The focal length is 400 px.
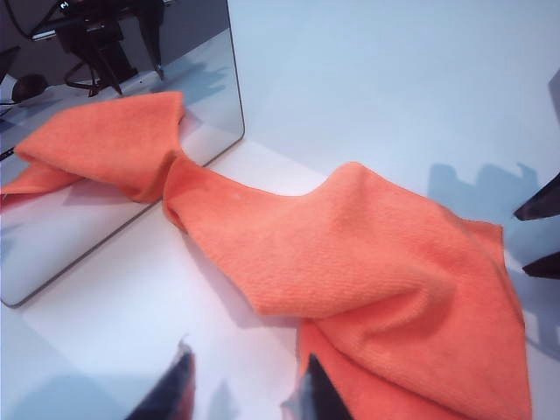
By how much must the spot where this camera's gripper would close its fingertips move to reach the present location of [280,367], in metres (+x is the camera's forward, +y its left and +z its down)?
(0.135, -0.005, 0.053)

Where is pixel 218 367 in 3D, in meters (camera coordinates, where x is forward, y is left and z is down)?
(0.224, 0.039, 0.088)

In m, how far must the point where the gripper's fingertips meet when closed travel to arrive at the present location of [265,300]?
0.10

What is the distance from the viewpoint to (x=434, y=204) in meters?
0.29

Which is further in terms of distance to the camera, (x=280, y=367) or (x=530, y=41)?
(x=530, y=41)

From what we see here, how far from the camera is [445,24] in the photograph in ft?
1.63

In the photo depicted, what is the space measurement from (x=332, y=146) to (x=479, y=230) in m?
0.13

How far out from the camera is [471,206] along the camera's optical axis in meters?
0.34

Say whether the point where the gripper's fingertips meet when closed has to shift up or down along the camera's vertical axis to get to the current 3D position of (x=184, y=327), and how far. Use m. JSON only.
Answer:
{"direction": "down", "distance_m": 0.030}

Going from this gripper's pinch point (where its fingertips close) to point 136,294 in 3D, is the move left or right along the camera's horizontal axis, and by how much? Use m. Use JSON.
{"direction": "left", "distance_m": 0.080}

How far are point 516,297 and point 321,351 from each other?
15.3cm

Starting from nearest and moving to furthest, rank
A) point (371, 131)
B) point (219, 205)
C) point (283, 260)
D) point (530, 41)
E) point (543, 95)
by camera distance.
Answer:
point (283, 260) → point (219, 205) → point (371, 131) → point (543, 95) → point (530, 41)

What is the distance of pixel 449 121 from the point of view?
15.39 inches

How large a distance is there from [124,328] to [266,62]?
27.0 cm

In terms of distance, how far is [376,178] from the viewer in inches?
11.16

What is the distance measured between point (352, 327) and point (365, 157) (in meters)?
0.16

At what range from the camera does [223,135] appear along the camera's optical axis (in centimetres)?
29.8

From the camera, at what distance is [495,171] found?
365 mm

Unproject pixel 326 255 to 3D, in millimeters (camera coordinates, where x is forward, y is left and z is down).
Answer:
(216, -22, 24)

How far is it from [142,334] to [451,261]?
0.20 m

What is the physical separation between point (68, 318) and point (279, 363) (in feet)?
0.40

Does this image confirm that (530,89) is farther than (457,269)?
Yes

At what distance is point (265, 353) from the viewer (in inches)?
9.19

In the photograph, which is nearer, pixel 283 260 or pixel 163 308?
pixel 283 260

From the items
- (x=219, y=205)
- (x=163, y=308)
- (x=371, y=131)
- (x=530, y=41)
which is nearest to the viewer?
(x=163, y=308)

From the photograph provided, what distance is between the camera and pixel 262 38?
39.9 cm

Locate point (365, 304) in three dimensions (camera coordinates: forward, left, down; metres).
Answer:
(0.218, -0.043, 0.051)
